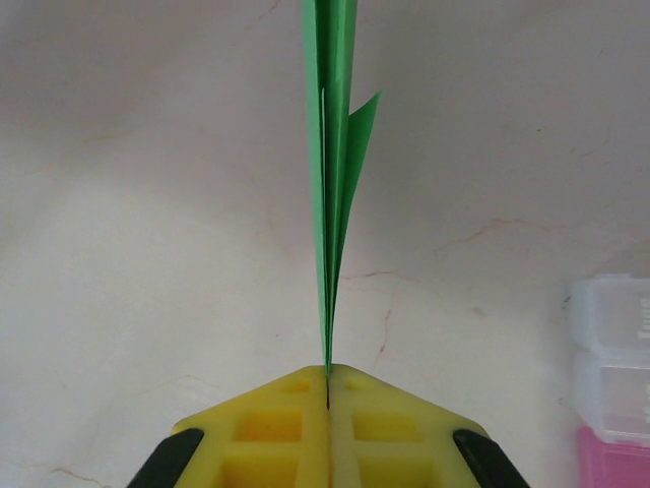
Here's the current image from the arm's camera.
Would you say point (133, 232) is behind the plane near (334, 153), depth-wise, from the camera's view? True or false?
True.
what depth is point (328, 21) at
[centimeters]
7.8 centimetres.
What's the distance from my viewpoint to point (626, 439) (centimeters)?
13.5 centimetres.
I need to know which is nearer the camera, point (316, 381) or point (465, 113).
Point (316, 381).
